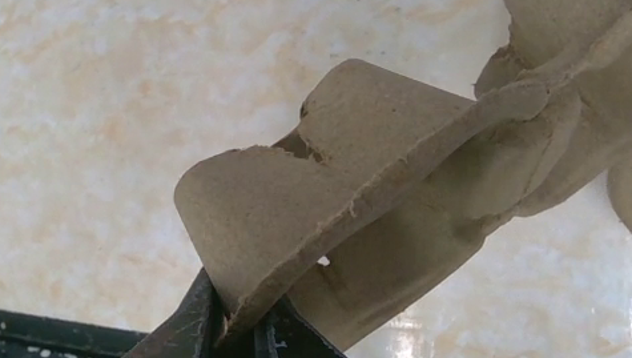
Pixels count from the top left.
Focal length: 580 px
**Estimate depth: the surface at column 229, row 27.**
424 mm.

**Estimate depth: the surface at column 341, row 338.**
152 mm.

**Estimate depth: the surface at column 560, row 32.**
145 mm.

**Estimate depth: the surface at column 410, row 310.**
404 mm.

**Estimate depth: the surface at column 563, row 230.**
366 mm.

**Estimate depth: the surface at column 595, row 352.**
369 mm.

